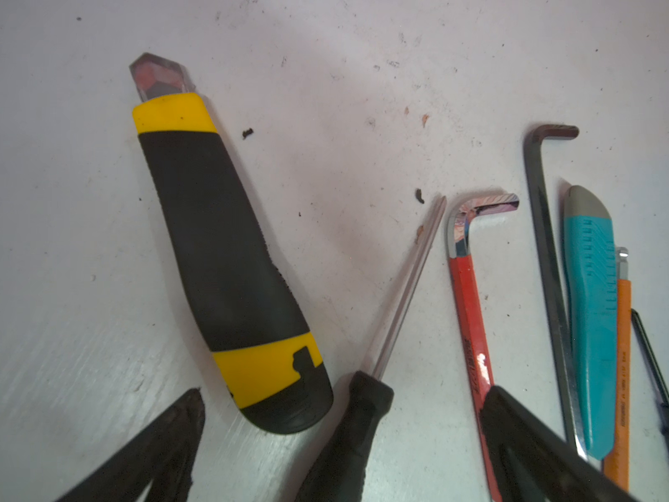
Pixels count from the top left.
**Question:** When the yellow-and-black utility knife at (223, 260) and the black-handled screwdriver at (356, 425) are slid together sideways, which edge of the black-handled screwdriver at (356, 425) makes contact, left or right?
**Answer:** left

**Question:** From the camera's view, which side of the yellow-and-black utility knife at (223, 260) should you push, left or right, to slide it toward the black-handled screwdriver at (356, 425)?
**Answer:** left

